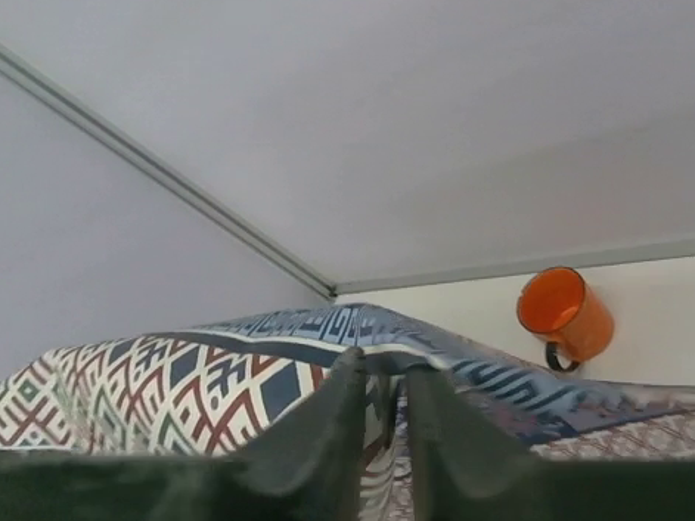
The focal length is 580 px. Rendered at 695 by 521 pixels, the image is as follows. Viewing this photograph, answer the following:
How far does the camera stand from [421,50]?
58.0cm

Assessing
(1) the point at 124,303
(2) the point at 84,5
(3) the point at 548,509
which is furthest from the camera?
(1) the point at 124,303

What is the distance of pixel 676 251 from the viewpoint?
0.66m

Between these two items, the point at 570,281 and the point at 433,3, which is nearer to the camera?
the point at 433,3

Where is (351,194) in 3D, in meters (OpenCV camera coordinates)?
(0.008, -0.097, 0.854)

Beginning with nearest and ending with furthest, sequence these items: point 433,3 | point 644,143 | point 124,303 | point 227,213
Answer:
point 433,3
point 644,143
point 124,303
point 227,213

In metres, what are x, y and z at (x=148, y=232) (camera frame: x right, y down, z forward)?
(-0.327, -0.045, 0.977)

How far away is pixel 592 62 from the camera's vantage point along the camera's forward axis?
1.689 ft

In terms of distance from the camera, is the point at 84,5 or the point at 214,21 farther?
the point at 84,5

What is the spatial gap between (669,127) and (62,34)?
73.1 centimetres

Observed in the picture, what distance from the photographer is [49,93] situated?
34.51 inches

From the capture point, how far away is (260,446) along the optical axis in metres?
0.08

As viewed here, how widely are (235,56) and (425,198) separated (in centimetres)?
30.1

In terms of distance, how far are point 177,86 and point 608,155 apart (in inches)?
21.40

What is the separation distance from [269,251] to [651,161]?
0.70 meters

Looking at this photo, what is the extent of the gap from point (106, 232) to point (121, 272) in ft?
0.22

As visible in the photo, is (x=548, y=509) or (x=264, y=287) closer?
(x=548, y=509)

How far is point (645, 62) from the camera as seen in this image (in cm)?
49.4

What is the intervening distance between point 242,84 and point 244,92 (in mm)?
12

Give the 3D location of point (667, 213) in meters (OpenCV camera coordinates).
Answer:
(0.371, -0.055, 0.640)

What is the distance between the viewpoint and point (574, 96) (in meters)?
0.56

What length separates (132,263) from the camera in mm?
953

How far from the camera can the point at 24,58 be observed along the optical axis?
33.63 inches
